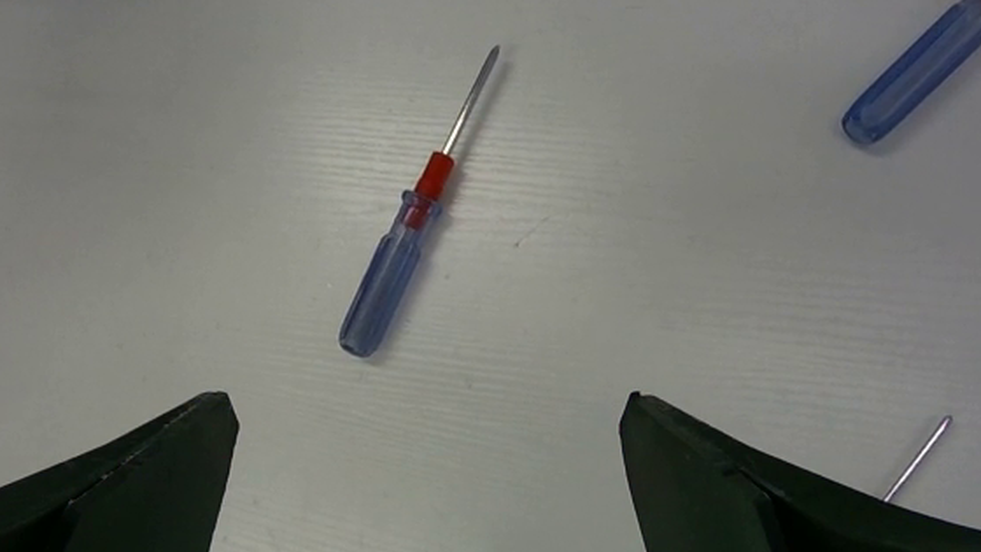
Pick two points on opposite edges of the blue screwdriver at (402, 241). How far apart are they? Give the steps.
Physical span ~ 15.4 cm
Edges: (352, 355), (483, 60)
Span in the image = sqrt((483 - 352)**2 + (355 - 60)**2) = 323 px
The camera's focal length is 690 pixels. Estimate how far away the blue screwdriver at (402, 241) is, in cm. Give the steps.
Depth = focal length * physical span / span in the image = 690 * 15.4 / 323 = 32.9 cm
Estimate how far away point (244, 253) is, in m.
0.361
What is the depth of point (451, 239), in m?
0.328
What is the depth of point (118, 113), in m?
0.393
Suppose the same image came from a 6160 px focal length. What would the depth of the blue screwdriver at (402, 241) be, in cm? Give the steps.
Depth = focal length * physical span / span in the image = 6160 * 15.4 / 323 = 293.7 cm
